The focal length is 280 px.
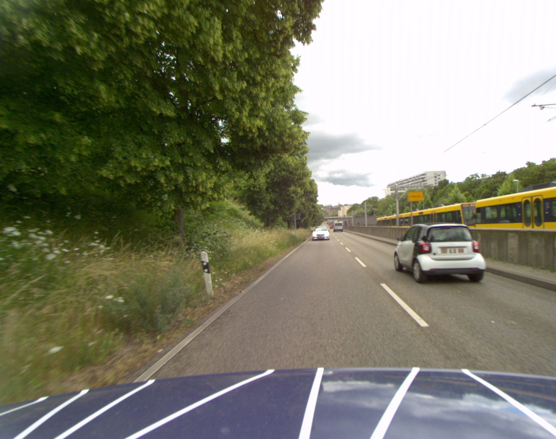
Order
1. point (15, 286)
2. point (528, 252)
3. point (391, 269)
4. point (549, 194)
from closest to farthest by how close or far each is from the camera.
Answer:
point (15, 286) < point (528, 252) < point (391, 269) < point (549, 194)

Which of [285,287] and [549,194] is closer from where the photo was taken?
[285,287]

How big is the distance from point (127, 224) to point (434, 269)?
9.90m

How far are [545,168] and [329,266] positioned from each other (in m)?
64.8

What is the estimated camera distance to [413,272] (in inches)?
271

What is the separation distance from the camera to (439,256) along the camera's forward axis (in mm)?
5427

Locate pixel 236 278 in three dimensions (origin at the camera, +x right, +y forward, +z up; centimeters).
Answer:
(-119, 907, -187)

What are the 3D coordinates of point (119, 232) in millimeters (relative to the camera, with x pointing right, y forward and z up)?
(-4715, 9529, -427)

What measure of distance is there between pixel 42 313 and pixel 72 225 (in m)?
4.41

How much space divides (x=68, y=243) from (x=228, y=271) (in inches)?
150

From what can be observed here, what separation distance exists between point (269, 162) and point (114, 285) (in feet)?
20.7

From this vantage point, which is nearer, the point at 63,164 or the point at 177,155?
the point at 63,164

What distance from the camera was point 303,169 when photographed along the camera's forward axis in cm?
2123

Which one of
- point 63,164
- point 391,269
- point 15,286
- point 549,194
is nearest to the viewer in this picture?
point 15,286

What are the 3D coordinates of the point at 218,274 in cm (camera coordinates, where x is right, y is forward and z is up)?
(-160, 841, -158)

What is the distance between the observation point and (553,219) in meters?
11.8

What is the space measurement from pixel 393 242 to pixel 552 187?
1010 centimetres

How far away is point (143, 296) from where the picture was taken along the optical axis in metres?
4.89

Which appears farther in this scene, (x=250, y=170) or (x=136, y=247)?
(x=250, y=170)

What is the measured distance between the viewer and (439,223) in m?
25.0

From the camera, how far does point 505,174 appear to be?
64446mm

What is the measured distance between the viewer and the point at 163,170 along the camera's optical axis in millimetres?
6696

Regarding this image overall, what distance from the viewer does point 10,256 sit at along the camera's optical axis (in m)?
5.05
